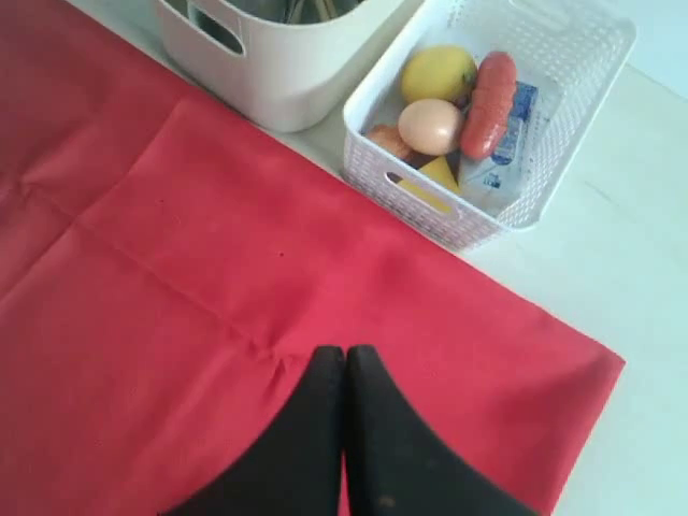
Prompt: Need the farther of pixel column 631, row 246 and pixel column 104, row 326 from the camera.
Response: pixel column 631, row 246

Prompt: If I'm looking through this camera, how far away is pixel column 143, row 235, in cm? Round it. Leave out the unit.
Response: 39

Prompt: How much distance separates the camera from pixel column 472, row 141, in cm? Round it. Leave out the unit.
Response: 38

Prompt: Depth of pixel column 473, row 95 from the viewer, in cm? Round it. Leave out the unit.
Response: 39

Prompt: Checking: how far is pixel column 386, row 328 from my camera right now, in cm? Round it. Leave out the unit.
Response: 39

Prompt: Report the depth value at pixel column 613, row 377. Use cm. Round it. Leave out the unit.
Response: 38

